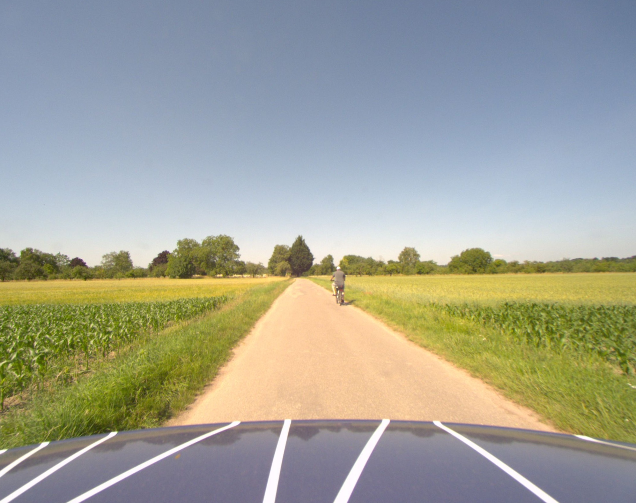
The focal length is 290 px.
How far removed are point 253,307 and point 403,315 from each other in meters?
5.77

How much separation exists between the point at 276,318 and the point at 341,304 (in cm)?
374

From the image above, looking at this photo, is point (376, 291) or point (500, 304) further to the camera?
point (376, 291)

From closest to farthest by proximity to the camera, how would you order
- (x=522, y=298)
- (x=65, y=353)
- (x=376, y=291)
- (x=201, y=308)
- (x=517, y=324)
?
(x=65, y=353), (x=517, y=324), (x=201, y=308), (x=522, y=298), (x=376, y=291)

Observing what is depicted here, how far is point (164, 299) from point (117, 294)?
6.29 meters

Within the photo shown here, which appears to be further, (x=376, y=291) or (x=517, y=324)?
(x=376, y=291)

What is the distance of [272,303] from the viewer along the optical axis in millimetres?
14573

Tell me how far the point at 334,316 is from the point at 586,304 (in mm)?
14013

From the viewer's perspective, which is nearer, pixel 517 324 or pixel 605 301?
pixel 517 324

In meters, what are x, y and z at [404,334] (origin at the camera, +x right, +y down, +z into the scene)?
(2.13, 2.08, 7.39)

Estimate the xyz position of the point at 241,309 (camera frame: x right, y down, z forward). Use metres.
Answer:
(-3.14, 2.33, 11.34)

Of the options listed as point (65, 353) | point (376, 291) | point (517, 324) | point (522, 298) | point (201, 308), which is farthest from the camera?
point (376, 291)

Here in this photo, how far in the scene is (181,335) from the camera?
720 cm

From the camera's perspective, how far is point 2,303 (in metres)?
18.2

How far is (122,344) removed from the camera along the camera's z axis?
5991 mm

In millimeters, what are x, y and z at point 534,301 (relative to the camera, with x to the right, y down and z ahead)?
(10542, 2502, 15375)

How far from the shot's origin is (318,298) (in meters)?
17.5

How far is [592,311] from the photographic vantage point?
46.1ft

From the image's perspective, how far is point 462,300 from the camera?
15640mm

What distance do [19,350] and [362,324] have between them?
27.1 ft

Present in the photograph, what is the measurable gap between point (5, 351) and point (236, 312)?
6.11 meters

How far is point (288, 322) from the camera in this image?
9438 millimetres

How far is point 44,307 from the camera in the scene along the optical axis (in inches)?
618
